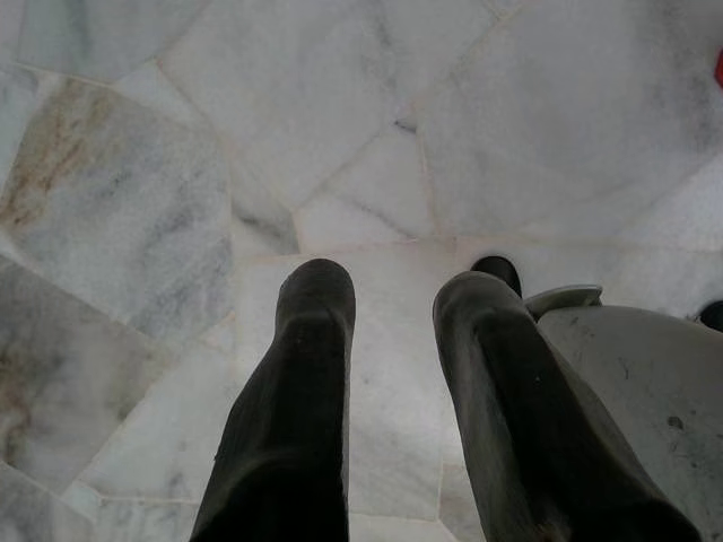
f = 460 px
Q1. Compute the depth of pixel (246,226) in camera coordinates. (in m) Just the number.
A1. 0.651

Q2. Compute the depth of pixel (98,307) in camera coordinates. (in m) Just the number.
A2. 0.699

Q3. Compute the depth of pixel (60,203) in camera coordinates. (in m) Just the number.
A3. 0.699

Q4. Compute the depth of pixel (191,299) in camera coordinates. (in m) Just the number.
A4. 0.673

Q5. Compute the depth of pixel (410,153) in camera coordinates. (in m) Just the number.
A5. 0.608

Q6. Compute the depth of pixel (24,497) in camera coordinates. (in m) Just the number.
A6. 0.751

